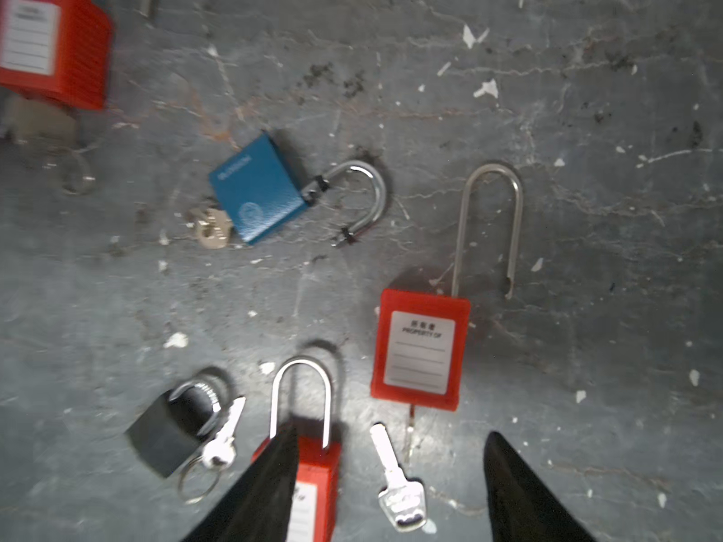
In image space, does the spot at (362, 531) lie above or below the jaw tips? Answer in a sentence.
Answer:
In the photo, the spot at (362, 531) is below the jaw tips.
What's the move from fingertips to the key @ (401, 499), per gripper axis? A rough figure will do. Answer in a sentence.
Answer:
Move the gripper 0.01m right, 0.08m down and 0.03m forward.
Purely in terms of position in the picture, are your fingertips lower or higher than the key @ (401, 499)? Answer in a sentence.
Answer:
In the picture, the fingertips appear higher than the key @ (401, 499).
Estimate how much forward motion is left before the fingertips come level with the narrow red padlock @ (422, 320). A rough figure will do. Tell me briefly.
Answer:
Roughly 0.05m ahead of the tips.
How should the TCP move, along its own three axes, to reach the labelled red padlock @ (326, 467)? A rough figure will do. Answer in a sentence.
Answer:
The fingertips will meet the labelled red padlock @ (326, 467) after a gripper-frame move of 0.03m left, 0.05m down and 0.03m forward.
